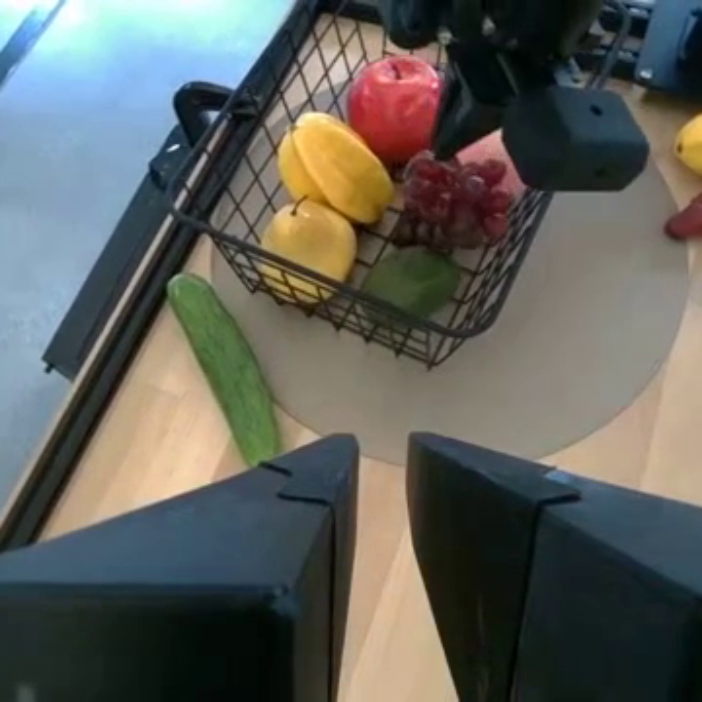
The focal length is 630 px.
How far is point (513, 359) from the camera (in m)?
0.477
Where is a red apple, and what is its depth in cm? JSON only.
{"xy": [394, 90], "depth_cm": 49.5}
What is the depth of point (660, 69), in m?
0.532
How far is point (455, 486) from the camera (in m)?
0.084
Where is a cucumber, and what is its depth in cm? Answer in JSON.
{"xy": [213, 334], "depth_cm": 47.0}
